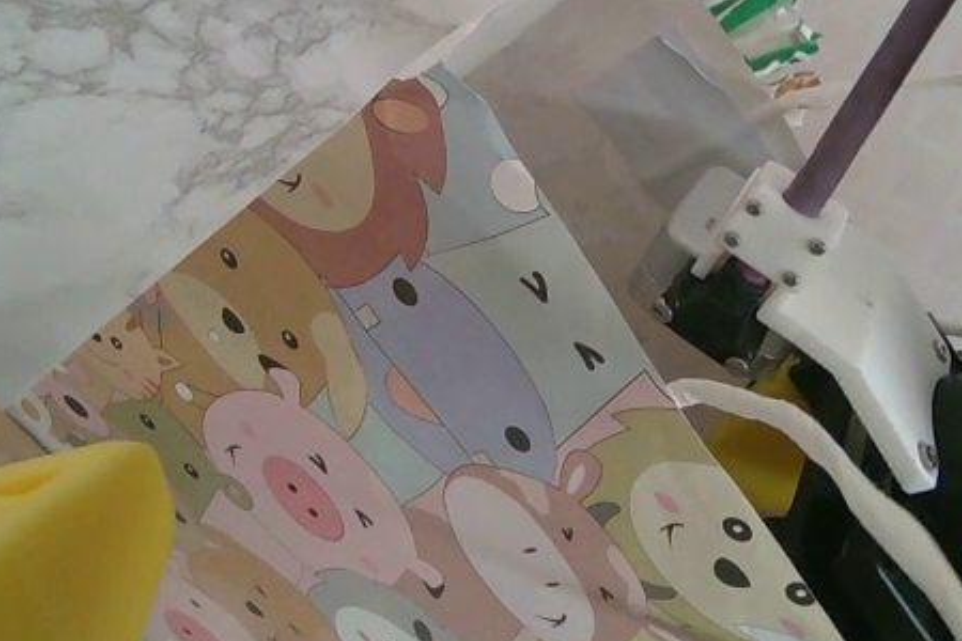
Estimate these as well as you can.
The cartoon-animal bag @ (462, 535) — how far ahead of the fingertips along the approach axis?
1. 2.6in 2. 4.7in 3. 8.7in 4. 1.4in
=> 1
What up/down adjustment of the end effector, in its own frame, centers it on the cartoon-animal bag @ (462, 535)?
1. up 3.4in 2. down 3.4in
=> 2
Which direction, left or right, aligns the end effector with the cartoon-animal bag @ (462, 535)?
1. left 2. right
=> 1
